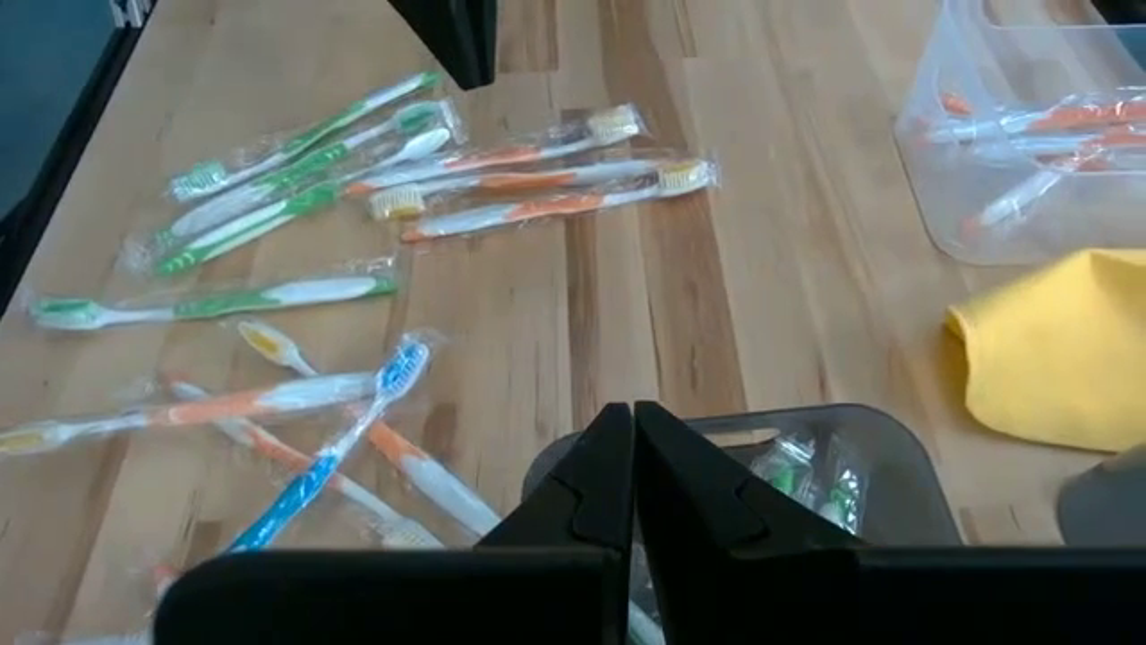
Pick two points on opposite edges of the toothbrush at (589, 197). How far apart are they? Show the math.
True span: about 19.3 cm
Opposite edges: (401, 235), (713, 172)
Apparent span = sqrt((713 - 401)^2 + (235 - 172)^2) = 318 px
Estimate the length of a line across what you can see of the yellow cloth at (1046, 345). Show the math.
True span: about 8.4 cm
Opposite edges: (1046, 267), (1046, 441)
Apparent span = 441 - 267 = 174 px
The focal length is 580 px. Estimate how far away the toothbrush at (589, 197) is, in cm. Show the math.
Depth = focal length * true span / apparent span = 580 * 19.3 / 318 = 35.2 cm
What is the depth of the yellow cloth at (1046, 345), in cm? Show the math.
Depth = focal length * true span / apparent span = 580 * 8.4 / 174 = 28.0 cm
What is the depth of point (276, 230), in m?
0.344
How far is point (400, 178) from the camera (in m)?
0.353
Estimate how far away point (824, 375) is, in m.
0.296
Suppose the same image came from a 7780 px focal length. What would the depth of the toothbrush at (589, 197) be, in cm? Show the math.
Depth = focal length * true span / apparent span = 7780 * 19.3 / 318 = 472.2 cm
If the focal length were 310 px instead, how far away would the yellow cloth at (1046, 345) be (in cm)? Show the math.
Depth = focal length * true span / apparent span = 310 * 8.4 / 174 = 15.0 cm
